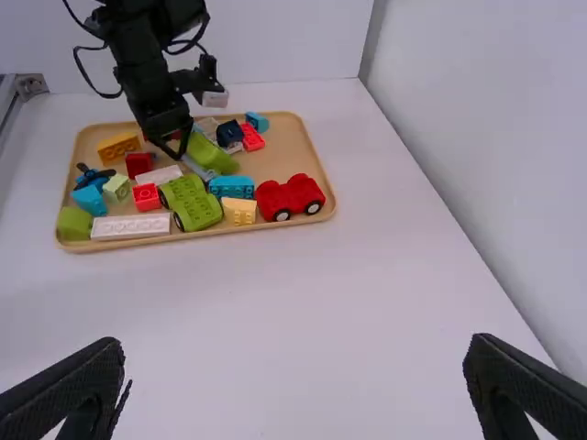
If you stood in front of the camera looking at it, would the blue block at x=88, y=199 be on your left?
no
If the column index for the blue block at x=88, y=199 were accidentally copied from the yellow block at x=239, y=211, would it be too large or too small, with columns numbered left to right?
too large
